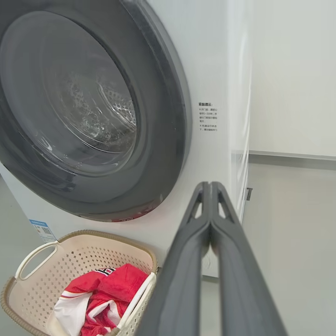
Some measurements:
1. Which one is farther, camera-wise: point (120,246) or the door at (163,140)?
point (120,246)
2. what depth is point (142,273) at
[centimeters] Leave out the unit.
54
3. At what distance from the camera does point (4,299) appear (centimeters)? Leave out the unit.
48
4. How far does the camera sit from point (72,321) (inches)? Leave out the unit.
20
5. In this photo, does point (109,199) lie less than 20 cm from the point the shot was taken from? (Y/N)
N
